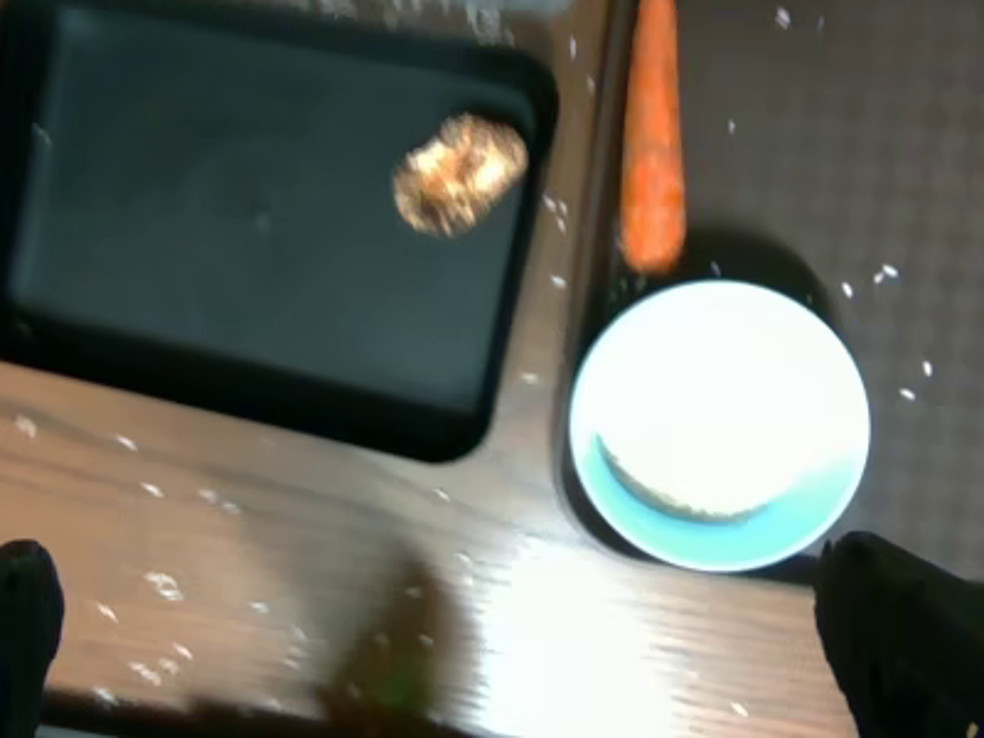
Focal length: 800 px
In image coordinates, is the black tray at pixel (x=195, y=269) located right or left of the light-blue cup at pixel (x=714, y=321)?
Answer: Left
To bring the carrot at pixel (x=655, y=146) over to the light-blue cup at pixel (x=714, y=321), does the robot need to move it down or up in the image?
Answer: Down
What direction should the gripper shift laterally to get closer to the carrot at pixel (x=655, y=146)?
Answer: Right
